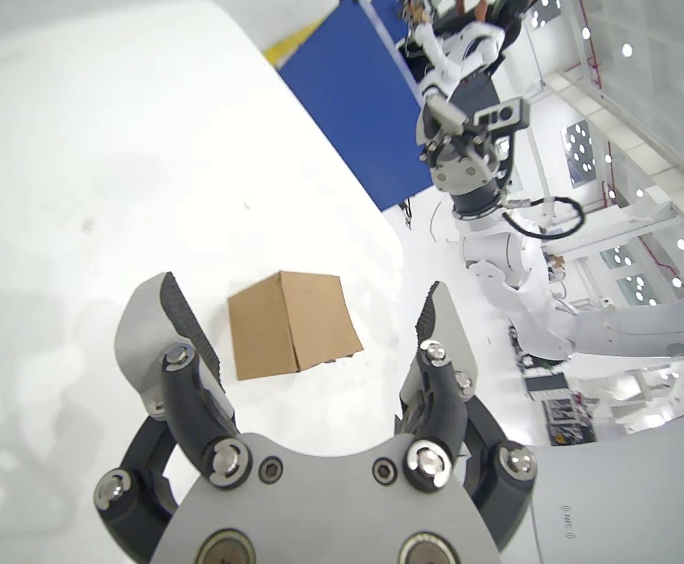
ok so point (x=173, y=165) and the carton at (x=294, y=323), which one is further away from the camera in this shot Point (x=173, y=165) is further away.
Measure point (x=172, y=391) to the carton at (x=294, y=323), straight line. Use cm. approx 14.1 centimetres
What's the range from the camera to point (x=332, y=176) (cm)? It's about 49.4 centimetres away.
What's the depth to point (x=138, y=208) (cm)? Around 21.1 centimetres.
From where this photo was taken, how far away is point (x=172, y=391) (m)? Around 0.062 metres.
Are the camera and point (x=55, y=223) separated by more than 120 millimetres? yes
